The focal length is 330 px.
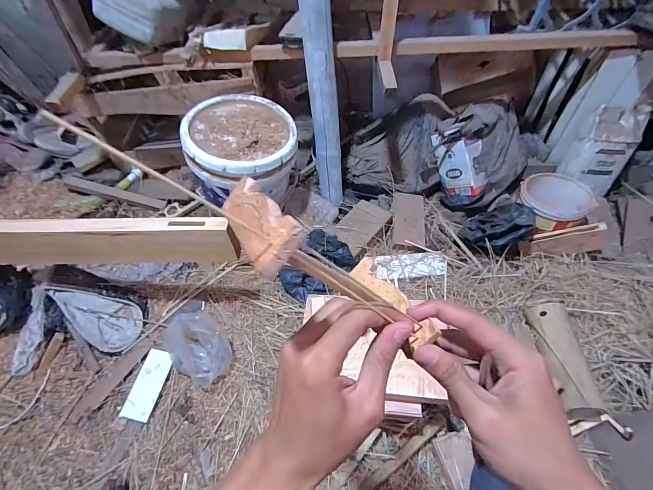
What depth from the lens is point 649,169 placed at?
1.13 meters

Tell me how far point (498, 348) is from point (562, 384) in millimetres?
608

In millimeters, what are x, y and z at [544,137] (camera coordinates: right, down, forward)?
(736, -362, 1145)

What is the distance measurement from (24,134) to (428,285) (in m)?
1.49

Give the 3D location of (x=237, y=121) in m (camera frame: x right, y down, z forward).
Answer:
(-0.240, -0.334, 0.899)

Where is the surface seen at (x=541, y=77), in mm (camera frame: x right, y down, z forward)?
(724, -564, 1147)

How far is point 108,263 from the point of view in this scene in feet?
3.13

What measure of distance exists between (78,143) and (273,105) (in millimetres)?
845

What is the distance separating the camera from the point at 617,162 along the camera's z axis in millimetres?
1009

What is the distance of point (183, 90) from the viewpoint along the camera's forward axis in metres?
0.94

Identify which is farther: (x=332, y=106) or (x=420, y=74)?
(x=420, y=74)

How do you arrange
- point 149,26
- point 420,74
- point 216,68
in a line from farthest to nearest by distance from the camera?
point 420,74 > point 216,68 > point 149,26

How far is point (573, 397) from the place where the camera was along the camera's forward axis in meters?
0.66

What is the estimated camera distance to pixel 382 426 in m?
0.73

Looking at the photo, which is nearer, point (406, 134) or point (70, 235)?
point (70, 235)

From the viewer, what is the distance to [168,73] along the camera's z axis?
909 mm

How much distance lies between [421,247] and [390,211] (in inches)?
6.26

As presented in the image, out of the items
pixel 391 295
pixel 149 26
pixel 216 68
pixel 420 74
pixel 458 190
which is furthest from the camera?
pixel 420 74

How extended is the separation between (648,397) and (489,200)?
23.83 inches

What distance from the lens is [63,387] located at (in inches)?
30.12

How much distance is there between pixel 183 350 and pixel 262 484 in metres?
0.63

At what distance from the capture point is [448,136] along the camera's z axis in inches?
40.59

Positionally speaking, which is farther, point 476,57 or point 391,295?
point 476,57
